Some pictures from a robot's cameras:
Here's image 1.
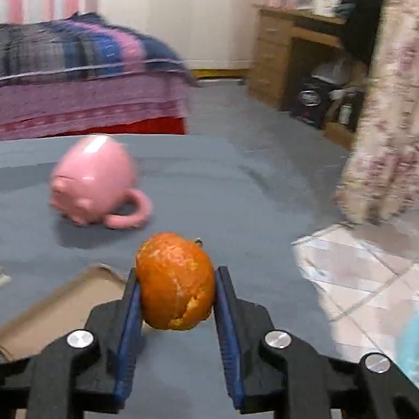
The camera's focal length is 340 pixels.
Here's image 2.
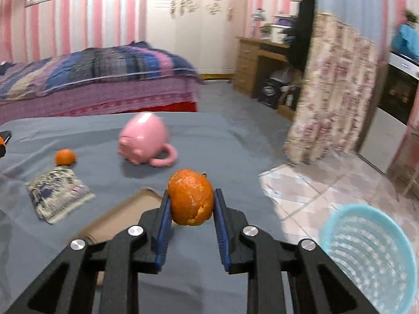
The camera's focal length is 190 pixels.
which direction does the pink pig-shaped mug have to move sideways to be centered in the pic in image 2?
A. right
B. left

A. right

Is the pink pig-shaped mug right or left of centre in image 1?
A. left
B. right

A. left

